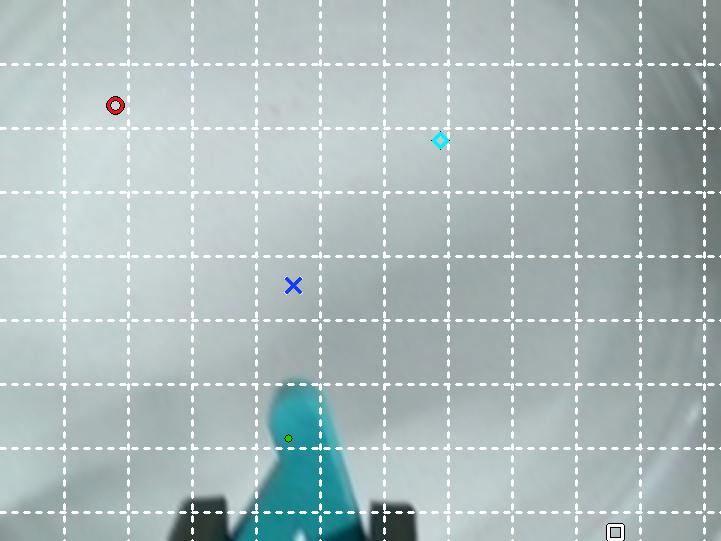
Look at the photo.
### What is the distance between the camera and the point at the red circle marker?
~18.8 cm.

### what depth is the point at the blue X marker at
~20.7 cm.

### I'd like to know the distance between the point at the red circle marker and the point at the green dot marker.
~7.3 cm.

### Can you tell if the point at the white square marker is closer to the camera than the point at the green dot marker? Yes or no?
No.

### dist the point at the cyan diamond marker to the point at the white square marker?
~10.3 cm.

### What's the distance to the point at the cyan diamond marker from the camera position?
~20.3 cm.

